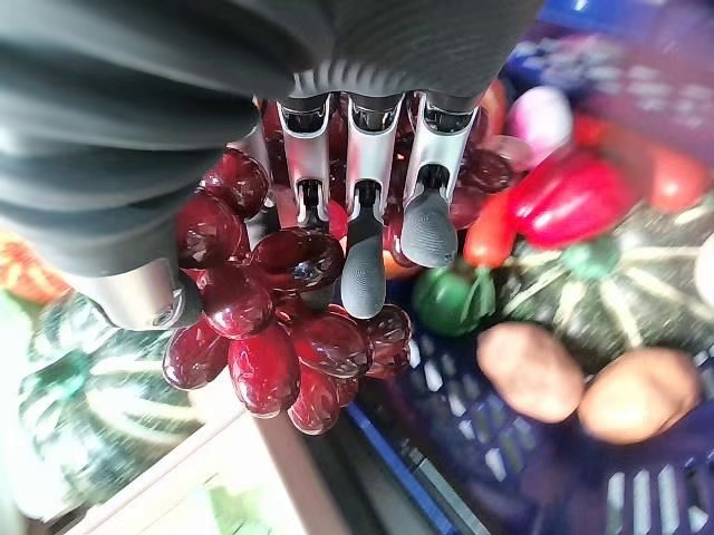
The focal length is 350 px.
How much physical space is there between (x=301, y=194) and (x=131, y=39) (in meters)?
0.087

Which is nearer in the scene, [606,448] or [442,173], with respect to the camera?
[442,173]

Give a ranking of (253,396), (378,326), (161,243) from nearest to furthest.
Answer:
(161,243) → (253,396) → (378,326)

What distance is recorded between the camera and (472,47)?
6.3cm

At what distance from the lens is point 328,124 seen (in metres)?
0.112

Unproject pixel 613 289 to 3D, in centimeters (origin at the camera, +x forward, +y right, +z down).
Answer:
(29.9, 23.3, 0.5)

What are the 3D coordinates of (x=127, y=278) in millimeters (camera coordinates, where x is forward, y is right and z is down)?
(67, -40, -1)

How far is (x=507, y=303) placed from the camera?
13.59 inches

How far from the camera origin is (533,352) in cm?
31.9

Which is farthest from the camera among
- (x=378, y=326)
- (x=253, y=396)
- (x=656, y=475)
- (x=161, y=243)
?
(x=656, y=475)

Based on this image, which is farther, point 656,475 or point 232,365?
point 656,475

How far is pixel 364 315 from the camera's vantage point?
0.341ft

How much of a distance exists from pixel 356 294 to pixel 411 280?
28.0cm

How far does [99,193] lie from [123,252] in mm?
15

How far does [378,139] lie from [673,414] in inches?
12.92

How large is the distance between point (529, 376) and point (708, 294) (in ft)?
0.477

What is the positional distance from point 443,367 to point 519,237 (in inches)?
5.64

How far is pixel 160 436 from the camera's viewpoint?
273 mm

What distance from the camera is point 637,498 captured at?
25.2 cm

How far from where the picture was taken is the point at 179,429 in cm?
27.0

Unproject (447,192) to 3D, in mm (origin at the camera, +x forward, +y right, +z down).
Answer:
(110, 34, -29)

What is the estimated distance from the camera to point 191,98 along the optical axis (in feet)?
0.155

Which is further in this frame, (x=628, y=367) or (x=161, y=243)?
(x=628, y=367)
